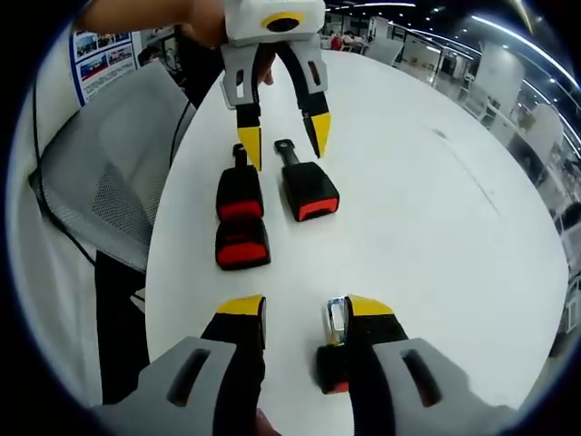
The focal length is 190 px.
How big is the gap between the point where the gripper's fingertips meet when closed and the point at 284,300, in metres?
0.044

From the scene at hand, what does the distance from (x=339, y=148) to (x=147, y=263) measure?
0.330 m

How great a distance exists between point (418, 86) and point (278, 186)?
0.948 metres

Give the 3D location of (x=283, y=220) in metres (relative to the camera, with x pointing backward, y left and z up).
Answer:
(-0.217, 0.013, -0.002)

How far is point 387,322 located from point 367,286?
104 millimetres

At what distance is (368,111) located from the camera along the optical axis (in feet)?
1.295

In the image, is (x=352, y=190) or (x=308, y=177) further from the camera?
(x=352, y=190)

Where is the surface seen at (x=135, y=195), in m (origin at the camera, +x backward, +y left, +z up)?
(-0.205, 0.229, 0.032)

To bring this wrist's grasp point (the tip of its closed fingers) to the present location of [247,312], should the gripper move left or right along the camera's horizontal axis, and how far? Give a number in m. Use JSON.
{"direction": "left", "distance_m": 0.028}

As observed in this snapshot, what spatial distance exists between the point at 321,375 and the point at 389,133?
42.4cm

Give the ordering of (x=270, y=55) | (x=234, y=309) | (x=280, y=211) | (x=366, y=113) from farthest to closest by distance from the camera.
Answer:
(x=366, y=113)
(x=280, y=211)
(x=270, y=55)
(x=234, y=309)

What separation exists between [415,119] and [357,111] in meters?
0.179

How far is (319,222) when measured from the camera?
0.712 feet

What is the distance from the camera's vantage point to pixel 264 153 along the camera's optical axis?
29.0 cm

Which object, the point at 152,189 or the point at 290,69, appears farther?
the point at 152,189

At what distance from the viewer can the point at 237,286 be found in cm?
17.1

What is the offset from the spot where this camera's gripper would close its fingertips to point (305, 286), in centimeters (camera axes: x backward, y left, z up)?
(-4.8, -0.5, -0.3)

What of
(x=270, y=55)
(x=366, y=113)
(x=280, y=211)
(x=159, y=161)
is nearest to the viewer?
(x=270, y=55)

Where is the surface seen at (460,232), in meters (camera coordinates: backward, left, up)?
(-0.212, -0.250, -0.021)

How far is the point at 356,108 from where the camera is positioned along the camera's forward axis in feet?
1.303

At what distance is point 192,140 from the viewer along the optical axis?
12.41 inches

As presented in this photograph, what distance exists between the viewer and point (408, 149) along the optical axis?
0.323 metres

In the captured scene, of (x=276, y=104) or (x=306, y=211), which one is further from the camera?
(x=276, y=104)

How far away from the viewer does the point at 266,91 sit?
0.454 m

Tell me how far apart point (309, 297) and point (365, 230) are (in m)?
0.100

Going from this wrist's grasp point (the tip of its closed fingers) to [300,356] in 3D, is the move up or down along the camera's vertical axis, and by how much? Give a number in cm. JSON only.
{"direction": "down", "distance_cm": 5.7}

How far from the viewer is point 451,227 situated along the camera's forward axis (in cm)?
21.6
